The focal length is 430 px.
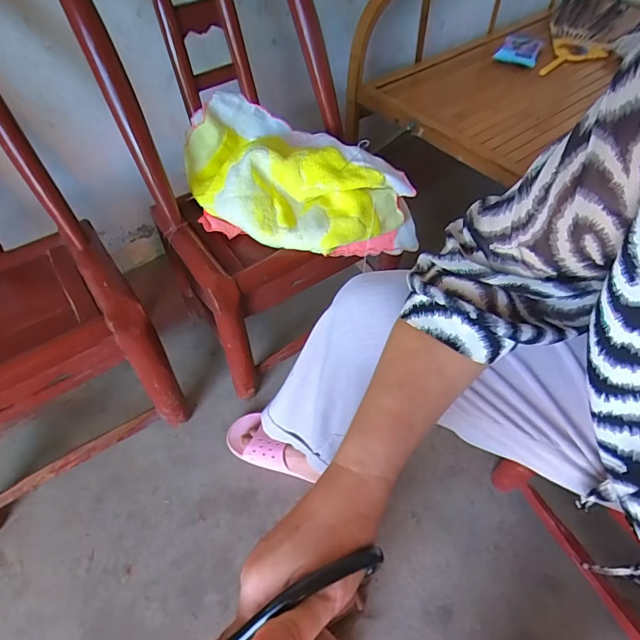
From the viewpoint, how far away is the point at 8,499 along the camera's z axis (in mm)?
662

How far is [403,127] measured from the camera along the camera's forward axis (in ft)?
3.11

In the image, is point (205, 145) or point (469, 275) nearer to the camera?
point (469, 275)

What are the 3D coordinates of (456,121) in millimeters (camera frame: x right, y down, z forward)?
(279, -405, 868)

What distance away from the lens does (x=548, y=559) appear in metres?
0.67

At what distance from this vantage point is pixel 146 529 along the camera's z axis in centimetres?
69.0

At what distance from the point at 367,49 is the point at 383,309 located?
33.86 inches

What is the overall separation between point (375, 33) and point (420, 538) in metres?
1.02

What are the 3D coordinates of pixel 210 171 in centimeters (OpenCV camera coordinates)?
(-17.9, -24.3, 69.5)

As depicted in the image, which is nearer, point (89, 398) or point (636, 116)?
point (636, 116)

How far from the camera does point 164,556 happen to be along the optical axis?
26.34 inches

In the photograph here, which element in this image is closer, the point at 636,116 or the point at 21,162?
the point at 636,116

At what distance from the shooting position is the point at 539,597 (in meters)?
0.64

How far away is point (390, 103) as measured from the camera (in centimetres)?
89.6

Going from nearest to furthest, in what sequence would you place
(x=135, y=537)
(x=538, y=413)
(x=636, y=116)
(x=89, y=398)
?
(x=636, y=116) → (x=538, y=413) → (x=135, y=537) → (x=89, y=398)

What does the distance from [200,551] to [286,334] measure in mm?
471

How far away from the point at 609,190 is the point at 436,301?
0.12 m

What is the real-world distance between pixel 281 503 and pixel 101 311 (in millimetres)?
424

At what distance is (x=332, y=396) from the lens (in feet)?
1.55

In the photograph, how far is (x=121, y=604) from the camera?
24.83 inches

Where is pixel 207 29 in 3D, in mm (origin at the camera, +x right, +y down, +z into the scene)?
(-163, -419, 614)

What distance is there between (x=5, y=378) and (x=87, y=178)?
430mm

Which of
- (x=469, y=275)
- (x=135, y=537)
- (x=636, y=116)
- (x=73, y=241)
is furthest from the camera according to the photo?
(x=135, y=537)
